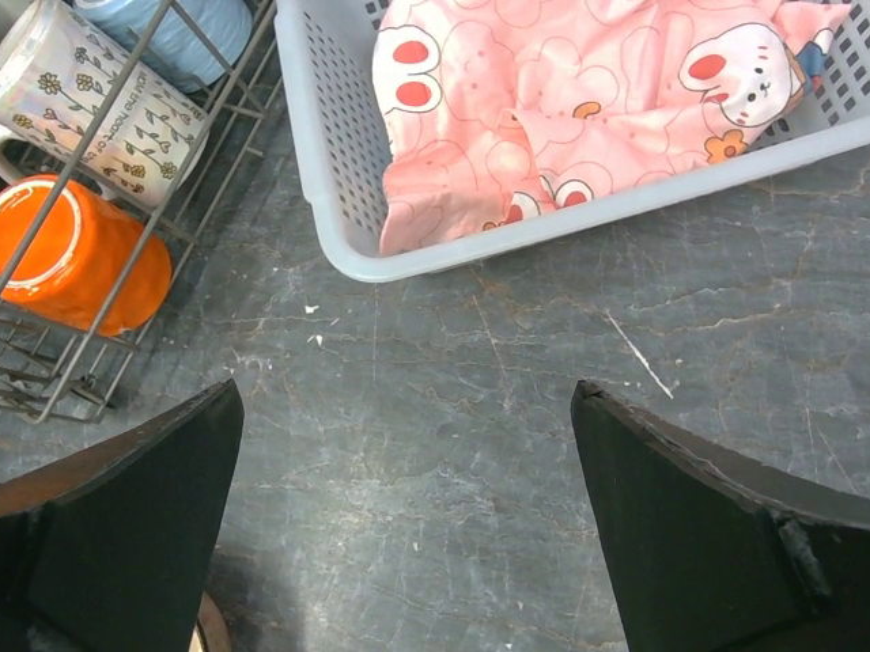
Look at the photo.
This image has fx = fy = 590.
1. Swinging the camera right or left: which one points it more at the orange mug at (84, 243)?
left
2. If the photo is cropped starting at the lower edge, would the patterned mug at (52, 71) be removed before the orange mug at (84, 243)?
no
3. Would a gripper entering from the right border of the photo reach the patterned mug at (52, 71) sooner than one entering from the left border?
no
